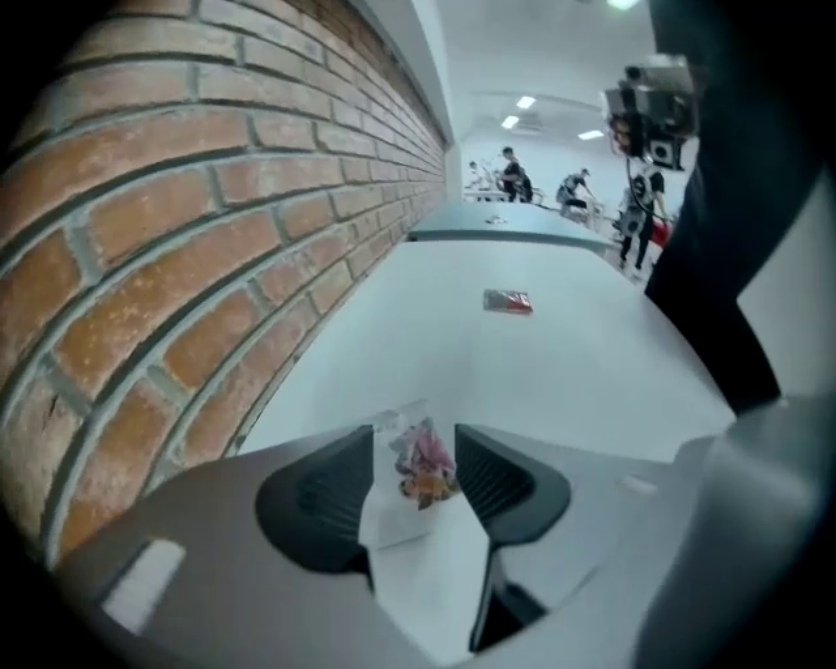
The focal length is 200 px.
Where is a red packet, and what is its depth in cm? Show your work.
Position in the image: (508, 303)
Endpoints: (484, 298), (531, 304)
Apparent size = √((531 - 484)² + (304 - 298)²) = 47 px
Actual size ≈ 7.0 cm
Distance from the camera = focal length · actual size / apparent size = 200 · 7.0 / 47 = 29.8 cm
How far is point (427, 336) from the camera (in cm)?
24.0
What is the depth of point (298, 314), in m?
0.234
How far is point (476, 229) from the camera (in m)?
0.620
